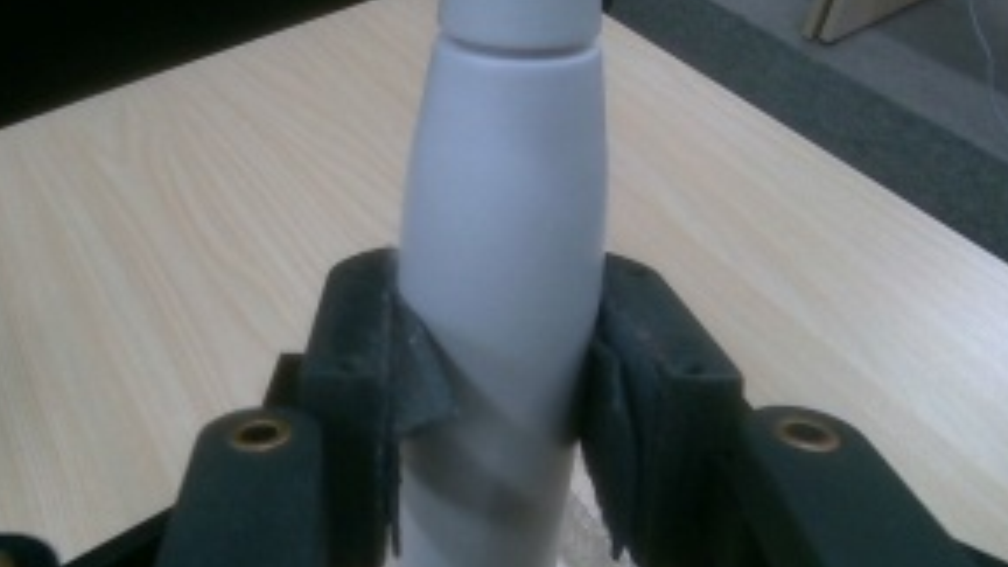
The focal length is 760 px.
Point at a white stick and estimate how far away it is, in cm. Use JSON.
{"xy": [505, 180], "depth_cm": 8.0}
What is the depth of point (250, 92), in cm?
50.8
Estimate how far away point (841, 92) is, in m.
1.270
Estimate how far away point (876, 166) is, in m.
1.156
